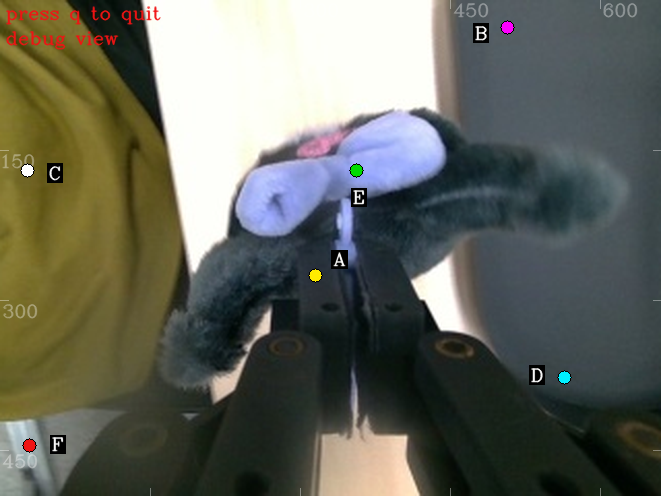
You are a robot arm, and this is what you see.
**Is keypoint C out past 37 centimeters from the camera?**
No.

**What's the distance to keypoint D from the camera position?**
Around 25.4 centimeters.

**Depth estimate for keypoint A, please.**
Around 9.2 centimeters.

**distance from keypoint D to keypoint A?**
Around 21.9 centimeters.

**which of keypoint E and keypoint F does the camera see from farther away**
Keypoint F.

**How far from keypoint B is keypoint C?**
Around 29.7 centimeters.

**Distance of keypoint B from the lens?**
Around 22.4 centimeters.

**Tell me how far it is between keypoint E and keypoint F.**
Around 159.1 centimeters.

